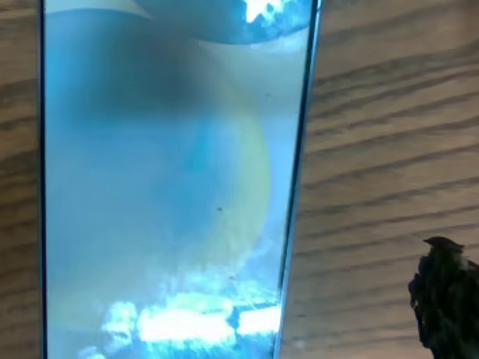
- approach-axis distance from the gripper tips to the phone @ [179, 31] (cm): 5
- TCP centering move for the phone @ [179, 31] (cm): right by 0 and up by 4
